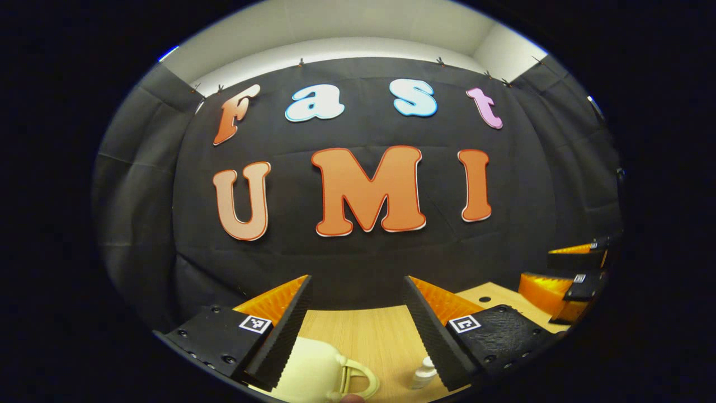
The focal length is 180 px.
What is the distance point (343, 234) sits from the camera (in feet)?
1.892

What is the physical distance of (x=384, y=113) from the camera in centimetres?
57.9

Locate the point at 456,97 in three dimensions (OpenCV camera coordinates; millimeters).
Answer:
(446, -548, 568)

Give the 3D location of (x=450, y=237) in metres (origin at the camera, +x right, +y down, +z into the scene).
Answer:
(0.338, 0.132, 0.575)

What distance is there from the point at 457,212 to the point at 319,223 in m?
0.488

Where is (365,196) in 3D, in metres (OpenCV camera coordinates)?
(0.028, -0.033, 0.577)

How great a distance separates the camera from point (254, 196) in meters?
0.578

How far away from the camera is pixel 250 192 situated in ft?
1.898

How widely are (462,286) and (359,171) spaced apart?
66.4cm

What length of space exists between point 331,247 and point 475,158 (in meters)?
0.661

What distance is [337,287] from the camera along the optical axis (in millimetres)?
591

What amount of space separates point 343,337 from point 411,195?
562mm

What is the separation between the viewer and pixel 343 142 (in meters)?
0.577

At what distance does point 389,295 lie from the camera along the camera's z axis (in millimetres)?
590

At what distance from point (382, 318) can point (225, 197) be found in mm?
782

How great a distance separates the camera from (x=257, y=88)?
0.588 metres

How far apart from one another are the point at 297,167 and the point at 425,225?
0.494 m

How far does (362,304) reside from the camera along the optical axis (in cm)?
58.6
